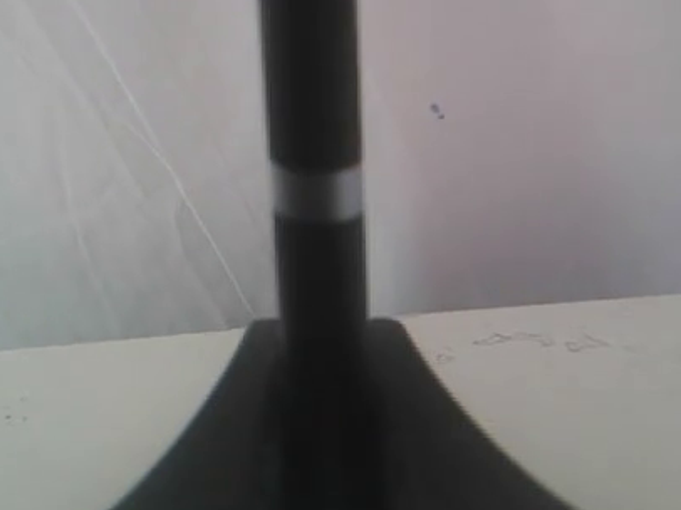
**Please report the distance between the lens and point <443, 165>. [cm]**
54.1 cm.

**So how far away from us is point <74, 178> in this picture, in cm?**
71.3 cm.

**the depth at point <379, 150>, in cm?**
55.4 cm.

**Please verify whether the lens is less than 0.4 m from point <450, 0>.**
Nope.

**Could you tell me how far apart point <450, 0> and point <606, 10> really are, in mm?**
86 mm.

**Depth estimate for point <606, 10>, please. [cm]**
44.7 cm.

